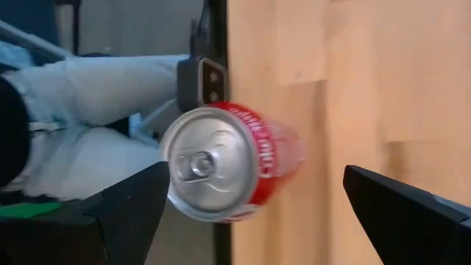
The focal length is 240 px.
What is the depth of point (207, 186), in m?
0.117
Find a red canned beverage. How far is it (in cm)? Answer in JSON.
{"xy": [231, 150], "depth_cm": 11.4}
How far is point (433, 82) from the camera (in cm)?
18.4
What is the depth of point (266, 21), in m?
0.239
